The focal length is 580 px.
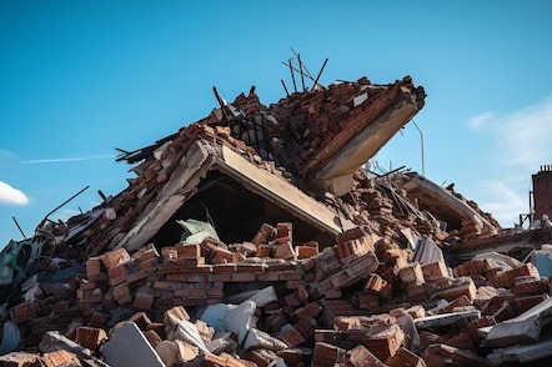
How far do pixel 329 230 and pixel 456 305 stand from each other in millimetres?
4373

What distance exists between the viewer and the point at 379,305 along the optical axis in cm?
660

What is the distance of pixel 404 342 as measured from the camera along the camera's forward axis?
5.09 metres

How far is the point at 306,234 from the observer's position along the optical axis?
418 inches

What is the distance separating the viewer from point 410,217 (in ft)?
46.6

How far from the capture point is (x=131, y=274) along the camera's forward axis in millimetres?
7014

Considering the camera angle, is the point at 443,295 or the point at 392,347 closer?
the point at 392,347

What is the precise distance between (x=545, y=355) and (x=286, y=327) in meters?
2.70

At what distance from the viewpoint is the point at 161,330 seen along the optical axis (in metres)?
5.65

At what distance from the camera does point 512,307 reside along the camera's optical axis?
5.28m

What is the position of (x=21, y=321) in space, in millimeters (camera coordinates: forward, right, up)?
(7173, -3179, -1726)

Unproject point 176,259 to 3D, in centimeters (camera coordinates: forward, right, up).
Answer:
(689, -119, -90)

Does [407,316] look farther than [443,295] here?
No

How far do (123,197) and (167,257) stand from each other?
2860 millimetres

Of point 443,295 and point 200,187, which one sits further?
point 200,187

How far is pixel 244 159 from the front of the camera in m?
9.66

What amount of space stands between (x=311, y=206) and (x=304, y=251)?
2.65 metres

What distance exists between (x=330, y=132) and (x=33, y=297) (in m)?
6.56

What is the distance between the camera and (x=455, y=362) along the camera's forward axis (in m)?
4.52

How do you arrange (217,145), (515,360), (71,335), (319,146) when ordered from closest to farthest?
(515,360) < (71,335) < (217,145) < (319,146)

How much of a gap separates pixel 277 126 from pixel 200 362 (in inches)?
324

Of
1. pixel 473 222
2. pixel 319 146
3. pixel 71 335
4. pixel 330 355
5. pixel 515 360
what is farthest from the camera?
pixel 473 222

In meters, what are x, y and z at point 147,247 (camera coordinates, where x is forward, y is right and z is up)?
(7.31, -1.62, -0.81)
